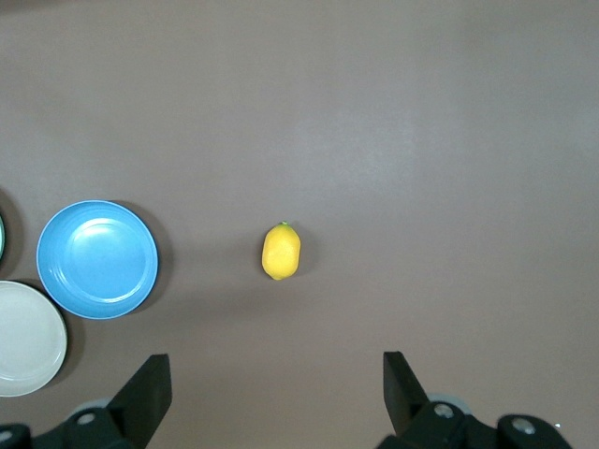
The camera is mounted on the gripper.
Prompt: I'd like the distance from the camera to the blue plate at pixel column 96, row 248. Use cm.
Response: 59.6 cm

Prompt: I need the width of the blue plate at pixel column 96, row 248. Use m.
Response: 0.192 m

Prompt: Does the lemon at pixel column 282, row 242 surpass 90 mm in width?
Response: no

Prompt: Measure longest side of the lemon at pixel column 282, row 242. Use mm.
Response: 91 mm

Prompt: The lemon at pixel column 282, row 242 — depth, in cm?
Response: 54.6 cm

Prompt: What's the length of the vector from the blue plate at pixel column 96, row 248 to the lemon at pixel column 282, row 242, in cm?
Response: 31.5 cm

